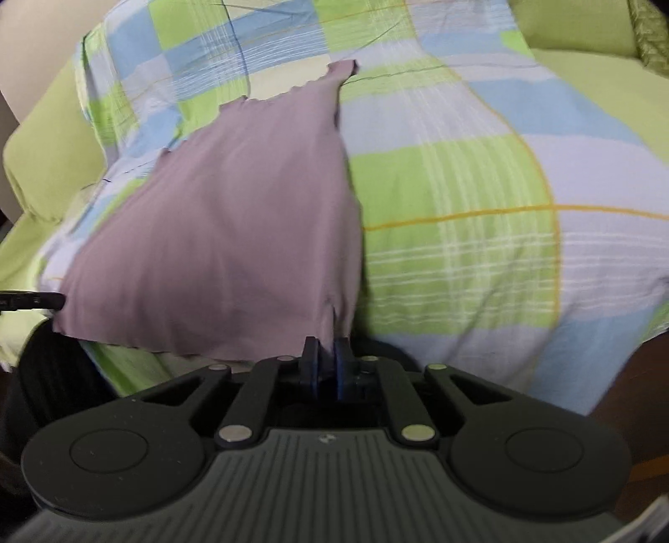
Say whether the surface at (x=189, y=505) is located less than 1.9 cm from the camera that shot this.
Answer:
no
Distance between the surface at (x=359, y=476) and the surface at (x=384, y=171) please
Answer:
18.7 cm
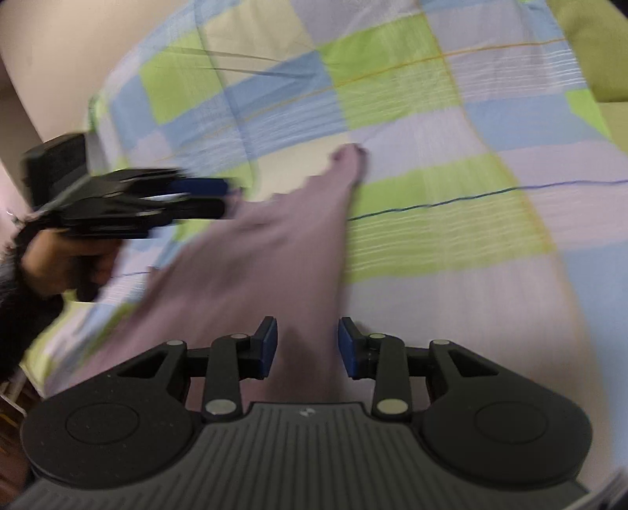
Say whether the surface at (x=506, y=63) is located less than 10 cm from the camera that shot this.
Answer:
no
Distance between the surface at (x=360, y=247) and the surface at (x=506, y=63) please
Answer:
31.0 cm
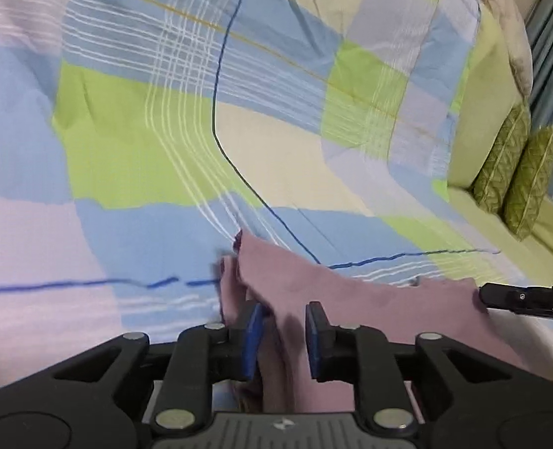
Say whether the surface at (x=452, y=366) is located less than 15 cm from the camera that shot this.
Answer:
yes
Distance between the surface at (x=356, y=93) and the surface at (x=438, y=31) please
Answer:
21.9 cm
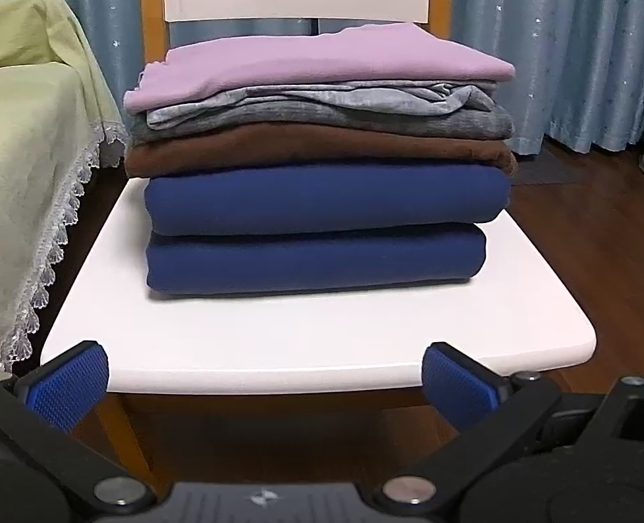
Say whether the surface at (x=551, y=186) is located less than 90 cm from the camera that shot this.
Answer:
no
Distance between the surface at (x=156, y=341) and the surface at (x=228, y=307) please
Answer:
5.5 cm
